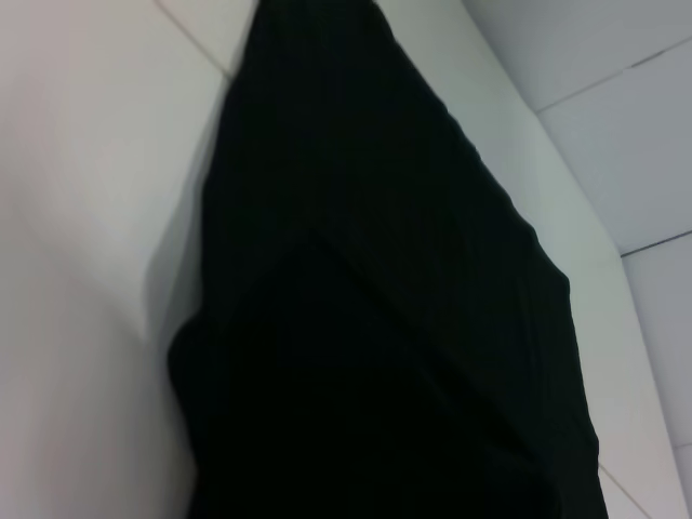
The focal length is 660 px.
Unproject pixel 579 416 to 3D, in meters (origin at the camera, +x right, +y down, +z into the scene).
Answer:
(0.231, 0.147, 0.638)

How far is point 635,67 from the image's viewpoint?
95.2 cm

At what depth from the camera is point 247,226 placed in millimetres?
302

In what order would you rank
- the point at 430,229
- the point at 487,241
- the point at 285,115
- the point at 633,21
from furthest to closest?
the point at 633,21 > the point at 487,241 > the point at 430,229 > the point at 285,115

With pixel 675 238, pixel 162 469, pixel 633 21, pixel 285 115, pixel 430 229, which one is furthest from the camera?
pixel 675 238

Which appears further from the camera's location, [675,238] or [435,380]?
[675,238]

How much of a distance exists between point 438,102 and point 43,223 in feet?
1.511

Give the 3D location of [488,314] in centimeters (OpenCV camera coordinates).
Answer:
(12.2, 4.1, 53.7)

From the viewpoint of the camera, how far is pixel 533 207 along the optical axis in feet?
2.657

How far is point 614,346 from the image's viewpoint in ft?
2.999

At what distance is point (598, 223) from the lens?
1.163 meters

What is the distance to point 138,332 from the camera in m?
0.236

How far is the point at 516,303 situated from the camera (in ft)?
1.997

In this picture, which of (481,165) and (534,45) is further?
(534,45)

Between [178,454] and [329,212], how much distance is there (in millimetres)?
179

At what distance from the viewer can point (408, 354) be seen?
1.267 feet

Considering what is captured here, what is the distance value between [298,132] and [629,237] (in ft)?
3.246

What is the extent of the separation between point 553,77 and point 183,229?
32.88 inches

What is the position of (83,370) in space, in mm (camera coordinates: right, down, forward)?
(-81, 34, 212)

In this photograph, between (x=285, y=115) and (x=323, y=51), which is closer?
(x=285, y=115)

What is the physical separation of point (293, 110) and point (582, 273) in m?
0.652

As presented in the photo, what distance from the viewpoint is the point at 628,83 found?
971 mm

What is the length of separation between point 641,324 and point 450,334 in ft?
2.666
